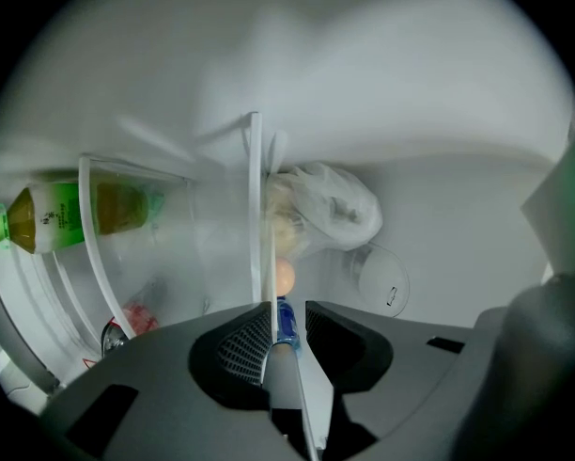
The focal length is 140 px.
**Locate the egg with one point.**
(286, 274)

